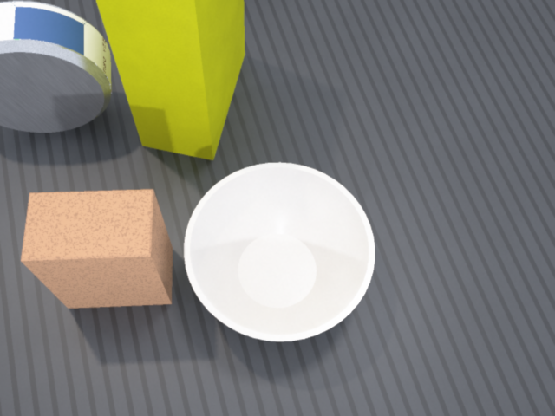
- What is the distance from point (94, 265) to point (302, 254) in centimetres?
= 12.4
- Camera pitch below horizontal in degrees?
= 65
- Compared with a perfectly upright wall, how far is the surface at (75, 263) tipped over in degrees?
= 1
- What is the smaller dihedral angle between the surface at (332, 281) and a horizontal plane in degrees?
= 48
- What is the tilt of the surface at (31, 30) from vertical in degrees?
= 73
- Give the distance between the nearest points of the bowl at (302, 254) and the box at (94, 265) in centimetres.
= 1.1
